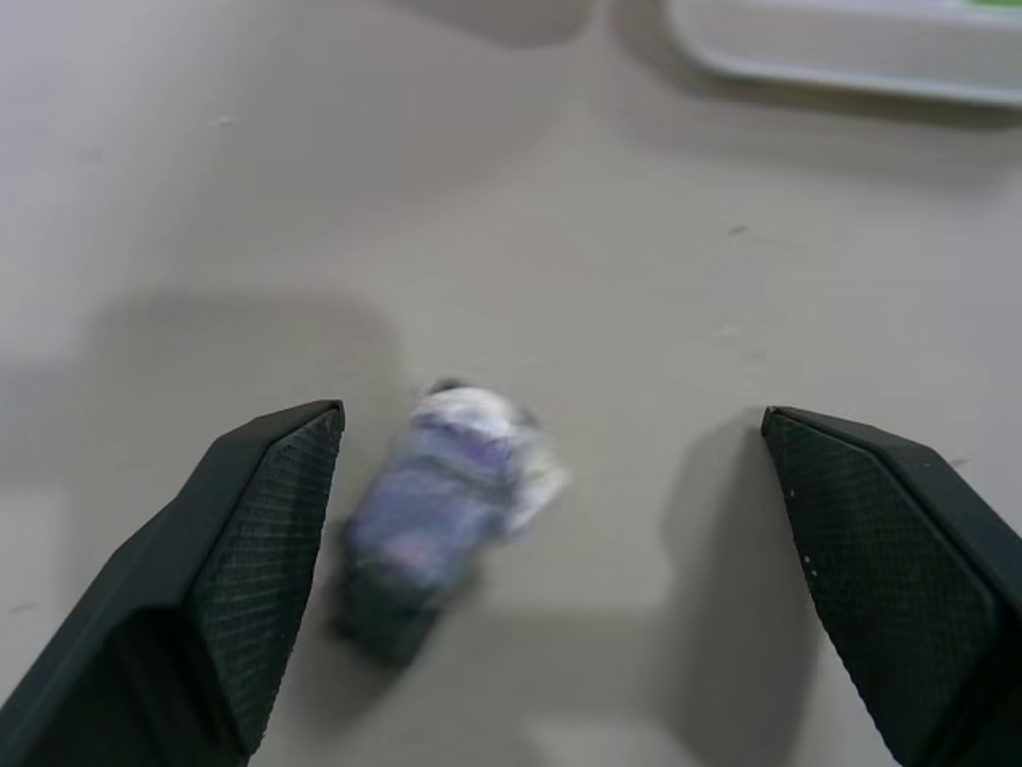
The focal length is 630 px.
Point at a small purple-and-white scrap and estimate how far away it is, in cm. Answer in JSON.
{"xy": [435, 515], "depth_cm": 8.8}
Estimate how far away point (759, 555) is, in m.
0.097
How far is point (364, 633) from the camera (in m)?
0.090
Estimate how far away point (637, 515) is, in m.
0.100
